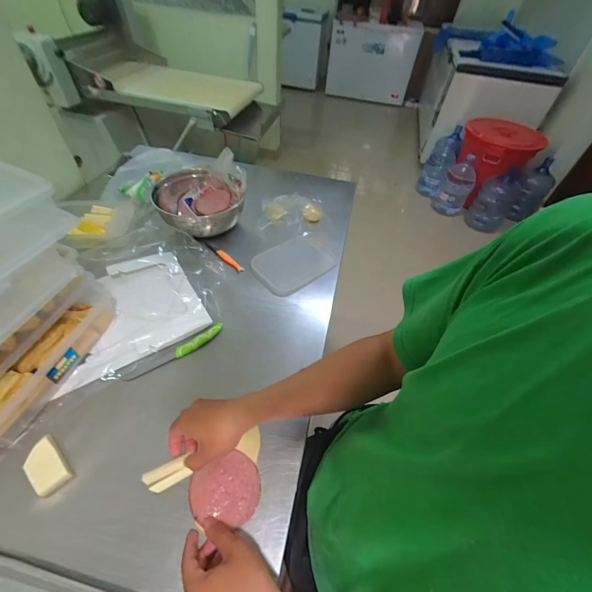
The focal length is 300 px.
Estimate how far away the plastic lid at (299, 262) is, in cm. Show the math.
Edges: (261, 283), (326, 246)
Real size across the view ~ 18.4 cm
Size in the image = sqrt((326 - 261)**2 + (283 - 246)**2) = 75 px
Depth = focal length * real size / size in the image = 300 * 18.4 / 75 = 73.6 cm
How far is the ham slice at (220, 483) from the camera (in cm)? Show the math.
Edges: (234, 449), (234, 527)
Real size across the view ~ 11.3 cm
Size in the image = 527 - 449 = 78 px
Depth = focal length * real size / size in the image = 300 * 11.3 / 78 = 43.5 cm
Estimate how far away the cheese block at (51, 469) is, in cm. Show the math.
Edges: (35, 444), (60, 488)
Real size across the view ~ 7.4 cm
Size in the image = sqrt((60 - 35)**2 + (488 - 444)**2) = 51 px
Depth = focal length * real size / size in the image = 300 * 7.4 / 51 = 43.5 cm
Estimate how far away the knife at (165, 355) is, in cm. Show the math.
Edges: (118, 378), (222, 327)
Real size across the view ~ 21.8 cm
Size in the image = sqrt((222 - 118)**2 + (378 - 327)**2) = 116 px
Depth = focal length * real size / size in the image = 300 * 21.8 / 116 = 56.4 cm
